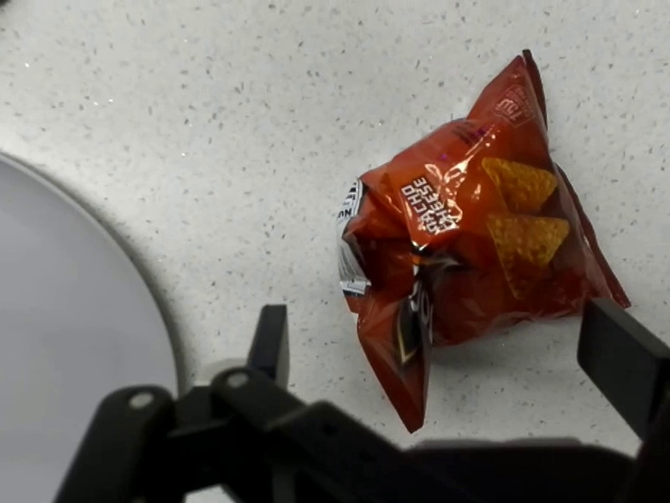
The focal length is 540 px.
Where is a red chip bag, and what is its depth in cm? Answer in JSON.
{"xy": [485, 224], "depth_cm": 22.4}
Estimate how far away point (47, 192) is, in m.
0.261
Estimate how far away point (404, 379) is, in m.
0.255
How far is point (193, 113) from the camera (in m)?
0.265
